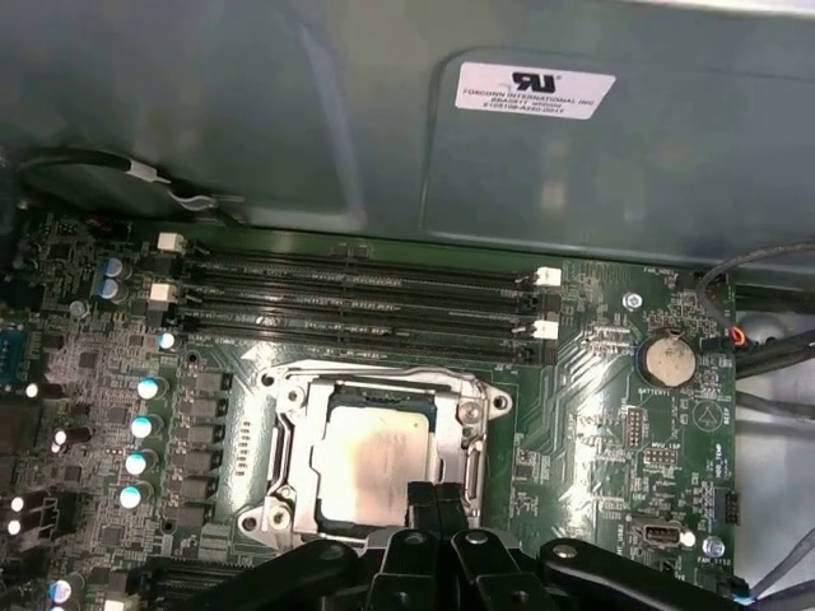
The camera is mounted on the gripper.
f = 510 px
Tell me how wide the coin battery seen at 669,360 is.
2.3 centimetres
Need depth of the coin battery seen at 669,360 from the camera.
20.0 centimetres
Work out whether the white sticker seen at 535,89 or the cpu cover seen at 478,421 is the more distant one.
the cpu cover
